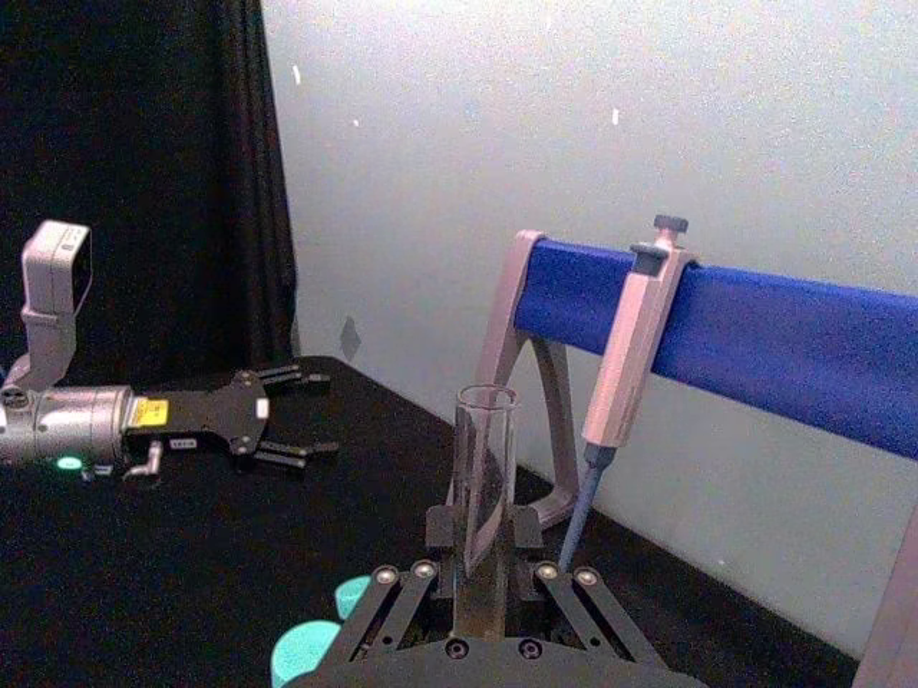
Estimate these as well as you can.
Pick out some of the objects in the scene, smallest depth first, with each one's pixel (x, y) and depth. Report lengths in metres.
- teal cap: [301, 648]; 0.232 m
- teal cap: [347, 595]; 0.261 m

